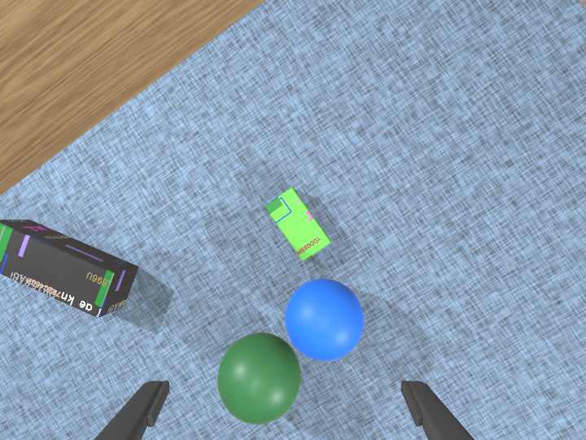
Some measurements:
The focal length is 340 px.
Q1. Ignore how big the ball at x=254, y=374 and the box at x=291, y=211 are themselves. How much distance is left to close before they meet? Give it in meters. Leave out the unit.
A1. 0.060

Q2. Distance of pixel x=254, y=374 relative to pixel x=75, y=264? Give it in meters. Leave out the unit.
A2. 0.164

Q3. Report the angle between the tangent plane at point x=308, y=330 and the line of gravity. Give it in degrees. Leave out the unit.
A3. 69

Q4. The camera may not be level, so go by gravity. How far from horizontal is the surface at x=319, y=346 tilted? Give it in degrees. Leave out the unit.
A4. 24

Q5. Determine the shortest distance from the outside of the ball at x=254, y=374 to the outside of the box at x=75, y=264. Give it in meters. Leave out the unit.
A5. 0.102

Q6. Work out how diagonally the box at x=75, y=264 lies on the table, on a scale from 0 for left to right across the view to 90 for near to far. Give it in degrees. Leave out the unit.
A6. 21

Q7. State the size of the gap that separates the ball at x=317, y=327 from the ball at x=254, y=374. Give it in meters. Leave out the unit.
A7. 0.005

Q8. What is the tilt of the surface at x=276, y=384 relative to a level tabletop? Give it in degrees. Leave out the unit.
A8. 36

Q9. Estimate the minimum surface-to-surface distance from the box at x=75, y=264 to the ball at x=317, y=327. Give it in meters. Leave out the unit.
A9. 0.135

